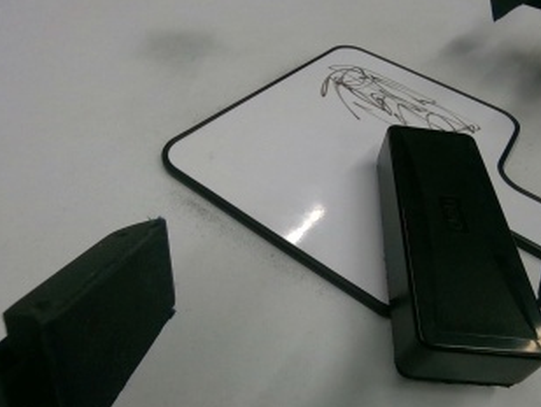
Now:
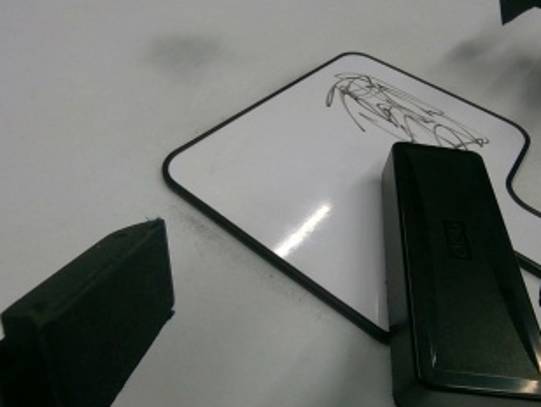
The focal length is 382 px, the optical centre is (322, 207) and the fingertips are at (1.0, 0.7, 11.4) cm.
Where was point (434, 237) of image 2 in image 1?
[431, 212]
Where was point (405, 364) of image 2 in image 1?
[407, 330]
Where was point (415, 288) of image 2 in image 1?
[415, 258]
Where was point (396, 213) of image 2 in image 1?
[393, 190]
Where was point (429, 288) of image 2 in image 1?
[428, 258]
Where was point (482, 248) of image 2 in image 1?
[477, 221]
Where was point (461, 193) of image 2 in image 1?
[455, 171]
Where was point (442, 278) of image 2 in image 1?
[439, 248]
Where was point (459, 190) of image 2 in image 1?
[453, 168]
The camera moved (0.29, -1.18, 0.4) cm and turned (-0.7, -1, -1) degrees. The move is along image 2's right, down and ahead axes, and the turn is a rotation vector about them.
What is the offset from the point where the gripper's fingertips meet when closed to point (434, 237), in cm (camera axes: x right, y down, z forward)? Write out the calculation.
Same point in image 1: (431, 212)
Lens distortion: small
Corrected for the turn = (431, 212) rotated by (0.7, 1, 1) degrees = (438, 209)
Shift in y = 209 - 237 = -28 px
Pixels from centre = 209 - 207 = 2 px
Depth = (focal length * move down - pixels from centre * move ahead) / shift = (382 * (-1.18) - 2 * 0.4) / (-28) = (-450.76 - 0.8) / (-28) = -451.56 / (-28) = 16.1 cm
Right of the camera = (x - centre x) * depth / focal length = (434 - 322) * 16.1 / 382 = 4.7 cm
Down from the camera = (y - centre y) * depth / focal length = (237 - 207) * 16.1 / 382 = 1.3 cm
Offset = (right, down, depth) - fingertips = (4.7, 1.3, 16.1) - (1.0, 0.7, 11.4) = (3.7, 0.6, 4.7) cm
Between the fingers? no
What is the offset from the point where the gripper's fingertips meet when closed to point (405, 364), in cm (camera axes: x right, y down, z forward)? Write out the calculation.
Same point in image 1: (407, 330)
Lens distortion: small
Corrected for the turn = (407, 330) rotated by (0.7, 1, 1) degrees = (412, 327)
Shift in y = 327 - 364 = -37 px
Pixels from centre = 327 - 207 = 120 px
Depth = (focal length * move down - pixels from centre * move ahead) / shift = (382 * (-1.18) - 120 * 0.4) / (-37) = (-450.76 - 48) / (-37) = -498.76 / (-37) = 13.5 cm
Right of the camera = (x - centre x) * depth / focal length = (405 - 322) * 13.5 / 382 = 2.9 cm
Down from the camera = (y - centre y) * depth / focal length = (364 - 207) * 13.5 / 382 = 5.5 cm
Offset = (right, down, depth) - fingertips = (2.9, 5.5, 13.5) - (1.0, 0.7, 11.4) = (1.9, 4.8, 2.1) cm
Between the fingers? no
